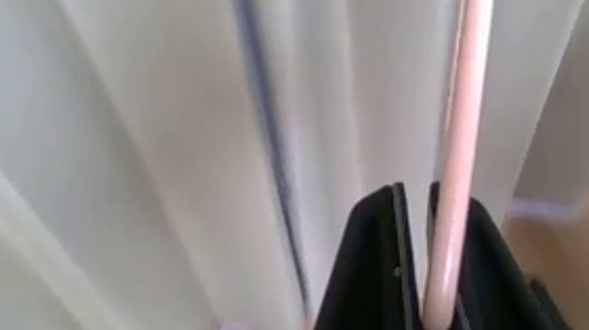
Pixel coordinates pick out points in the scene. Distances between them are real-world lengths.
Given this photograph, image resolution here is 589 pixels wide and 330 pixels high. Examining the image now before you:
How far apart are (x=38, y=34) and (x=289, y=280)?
490 millimetres

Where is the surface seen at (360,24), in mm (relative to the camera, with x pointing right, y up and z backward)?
(62, 129, -651)

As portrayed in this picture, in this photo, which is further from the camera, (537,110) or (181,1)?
(537,110)

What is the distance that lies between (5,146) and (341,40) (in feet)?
1.008

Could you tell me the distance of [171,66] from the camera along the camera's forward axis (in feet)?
2.031

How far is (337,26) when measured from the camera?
64.7 cm

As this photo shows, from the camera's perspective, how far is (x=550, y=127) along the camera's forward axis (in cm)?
104.5

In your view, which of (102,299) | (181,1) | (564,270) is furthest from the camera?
(564,270)

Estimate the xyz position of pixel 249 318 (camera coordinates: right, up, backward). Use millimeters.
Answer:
(-72, -248, -1108)

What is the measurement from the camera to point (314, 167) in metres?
0.766

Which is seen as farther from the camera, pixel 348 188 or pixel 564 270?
pixel 564 270

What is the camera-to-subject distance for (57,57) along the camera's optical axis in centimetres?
60.3

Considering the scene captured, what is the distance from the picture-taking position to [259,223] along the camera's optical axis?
0.814m

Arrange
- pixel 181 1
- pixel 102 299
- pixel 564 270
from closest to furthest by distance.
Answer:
pixel 181 1 < pixel 102 299 < pixel 564 270

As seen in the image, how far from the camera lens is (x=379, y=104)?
73.7 cm

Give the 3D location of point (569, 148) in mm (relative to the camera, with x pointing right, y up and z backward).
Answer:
(439, 29, -1073)

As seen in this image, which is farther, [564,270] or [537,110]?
[564,270]

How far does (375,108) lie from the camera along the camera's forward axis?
0.747 meters

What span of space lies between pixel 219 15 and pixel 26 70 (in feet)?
0.541

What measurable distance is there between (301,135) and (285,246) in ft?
0.683

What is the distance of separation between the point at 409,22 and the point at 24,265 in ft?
1.750

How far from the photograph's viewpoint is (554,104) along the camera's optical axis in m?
0.999

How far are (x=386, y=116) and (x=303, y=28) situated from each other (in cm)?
18.8
